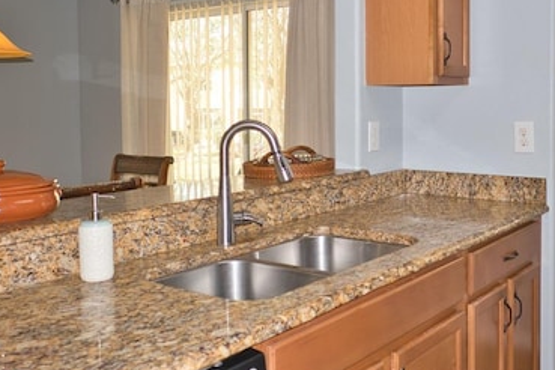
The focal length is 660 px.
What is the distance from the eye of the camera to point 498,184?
264 cm

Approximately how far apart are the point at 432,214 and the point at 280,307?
3.87 ft

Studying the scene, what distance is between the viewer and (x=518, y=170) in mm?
2590

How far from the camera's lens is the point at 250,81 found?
4.44 meters

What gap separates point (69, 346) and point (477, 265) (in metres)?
1.34

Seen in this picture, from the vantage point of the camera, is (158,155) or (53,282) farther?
(158,155)

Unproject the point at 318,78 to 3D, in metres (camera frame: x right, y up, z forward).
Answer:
(0.25, 0.65, 3.96)

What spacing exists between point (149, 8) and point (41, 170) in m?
1.70

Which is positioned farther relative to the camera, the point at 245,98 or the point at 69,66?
the point at 69,66

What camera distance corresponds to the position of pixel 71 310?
4.51 ft

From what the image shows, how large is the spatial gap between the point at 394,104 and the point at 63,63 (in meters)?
3.69

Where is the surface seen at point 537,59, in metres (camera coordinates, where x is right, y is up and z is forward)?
(1.02, 0.49, 2.48)

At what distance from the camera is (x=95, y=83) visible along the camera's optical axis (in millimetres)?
5597

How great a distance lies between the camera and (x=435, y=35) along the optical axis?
241 centimetres

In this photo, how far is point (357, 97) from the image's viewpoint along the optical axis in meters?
2.65

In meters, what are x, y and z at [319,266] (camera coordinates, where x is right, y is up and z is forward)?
(0.14, -0.26, 2.15)

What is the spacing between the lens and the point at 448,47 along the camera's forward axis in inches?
98.0

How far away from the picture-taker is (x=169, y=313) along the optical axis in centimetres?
134

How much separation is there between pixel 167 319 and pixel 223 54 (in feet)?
11.4

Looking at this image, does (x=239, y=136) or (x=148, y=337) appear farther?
(x=239, y=136)

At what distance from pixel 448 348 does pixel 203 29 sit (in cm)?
332

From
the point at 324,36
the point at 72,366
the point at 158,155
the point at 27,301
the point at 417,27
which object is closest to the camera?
the point at 72,366

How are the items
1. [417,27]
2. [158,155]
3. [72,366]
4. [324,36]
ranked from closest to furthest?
[72,366]
[417,27]
[324,36]
[158,155]
